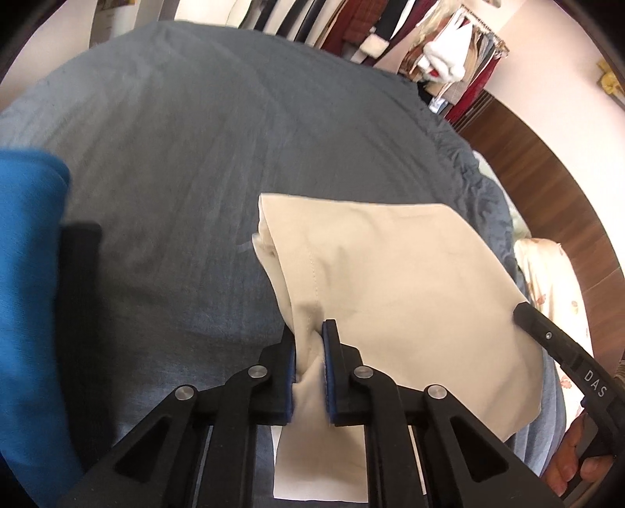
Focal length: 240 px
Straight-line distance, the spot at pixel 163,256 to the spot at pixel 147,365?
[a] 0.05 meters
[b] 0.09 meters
b
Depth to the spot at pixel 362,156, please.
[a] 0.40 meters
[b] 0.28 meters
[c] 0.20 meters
a
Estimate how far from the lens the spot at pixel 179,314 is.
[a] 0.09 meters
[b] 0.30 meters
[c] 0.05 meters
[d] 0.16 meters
d
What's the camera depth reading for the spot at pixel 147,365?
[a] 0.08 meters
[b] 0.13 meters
b
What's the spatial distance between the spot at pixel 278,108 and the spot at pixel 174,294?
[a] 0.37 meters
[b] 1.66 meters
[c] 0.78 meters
a
